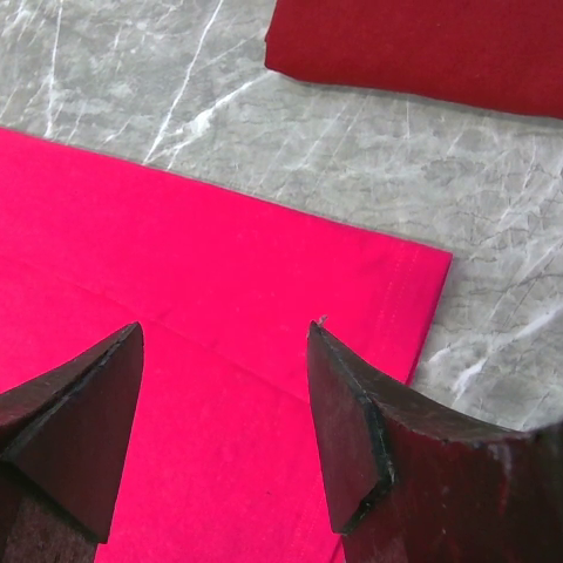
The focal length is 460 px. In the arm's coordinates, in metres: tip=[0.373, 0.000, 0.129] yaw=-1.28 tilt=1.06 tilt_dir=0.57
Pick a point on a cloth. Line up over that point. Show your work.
Cloth: at (9, 249)
Where the gripper would land: (323, 335)
Offset right in the picture: about -0.251 m
Offset up in the picture: about 0.066 m
Picture right, in the arm's axes = (cos(yaw), sin(yaw)) = (cos(-1.28), sin(-1.28)) = (0.287, -0.958)
Picture up, in the arm's axes = (-sin(yaw), cos(yaw)) = (0.958, 0.287)
Move = offset right * picture right + offset up * picture up = -0.251 * (0.287, -0.958) + 0.066 * (0.958, 0.287) = (-0.009, 0.259) m
Target = tip + move = (0.373, 0.000) + (-0.009, 0.259) = (0.364, 0.259) m
Length of the move = sqrt((-0.009)^2 + 0.259^2) = 0.259 m
Lined up to begin with (within 0.02 m)? 0.259 >= 0.02, so no
